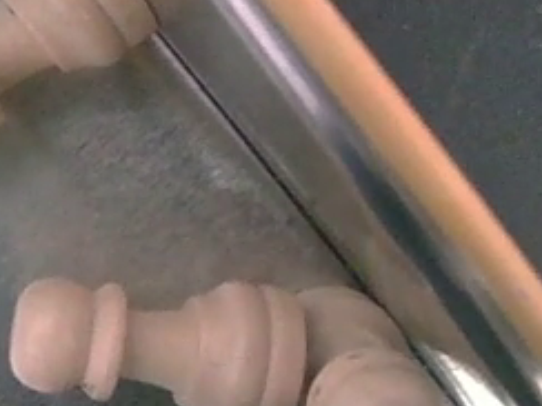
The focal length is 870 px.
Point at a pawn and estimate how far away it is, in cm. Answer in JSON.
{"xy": [232, 353], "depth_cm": 8.2}
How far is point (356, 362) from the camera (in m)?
0.08
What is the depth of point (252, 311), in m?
0.08
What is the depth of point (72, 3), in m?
0.08
